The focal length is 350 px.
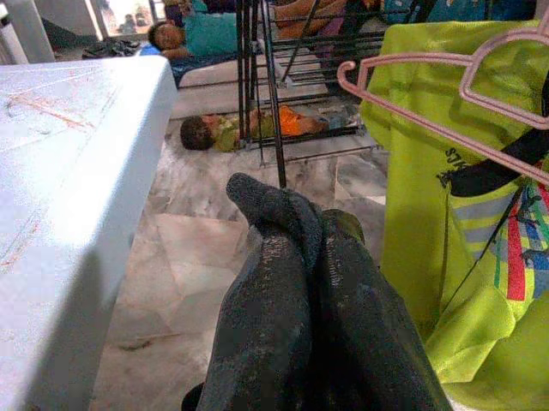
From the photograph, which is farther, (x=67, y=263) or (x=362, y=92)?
(x=362, y=92)

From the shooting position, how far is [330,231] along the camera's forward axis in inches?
3.02

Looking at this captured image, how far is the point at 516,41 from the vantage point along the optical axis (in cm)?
30.9

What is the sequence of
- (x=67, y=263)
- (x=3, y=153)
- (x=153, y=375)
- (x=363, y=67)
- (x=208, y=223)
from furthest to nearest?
(x=208, y=223), (x=153, y=375), (x=363, y=67), (x=3, y=153), (x=67, y=263)

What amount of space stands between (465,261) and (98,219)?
1.329 ft

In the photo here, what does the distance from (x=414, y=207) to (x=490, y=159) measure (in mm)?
122

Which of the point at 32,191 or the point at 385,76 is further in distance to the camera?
the point at 385,76

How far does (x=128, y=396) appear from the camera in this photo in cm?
75.3

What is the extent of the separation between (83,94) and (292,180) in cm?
100.1

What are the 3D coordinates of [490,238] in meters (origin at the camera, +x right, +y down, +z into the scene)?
(0.235, 0.038, 0.386)

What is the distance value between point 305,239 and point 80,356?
0.130 m

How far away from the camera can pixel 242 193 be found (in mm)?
85

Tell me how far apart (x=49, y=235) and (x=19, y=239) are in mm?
13

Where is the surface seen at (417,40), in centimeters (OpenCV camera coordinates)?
(15.5, -18.2, 38.7)

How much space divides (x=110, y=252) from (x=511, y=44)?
0.367 meters

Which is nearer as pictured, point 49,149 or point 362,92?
point 49,149

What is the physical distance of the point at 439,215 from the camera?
446mm

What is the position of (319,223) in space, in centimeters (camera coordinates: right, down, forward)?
(0.9, 0.4, 7.7)

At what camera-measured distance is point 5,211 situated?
0.608 feet

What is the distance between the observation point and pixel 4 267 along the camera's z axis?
0.507 ft

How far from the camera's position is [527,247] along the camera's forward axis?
35.6cm

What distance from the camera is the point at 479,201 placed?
0.387 meters

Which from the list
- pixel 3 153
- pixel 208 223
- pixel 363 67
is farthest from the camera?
pixel 208 223
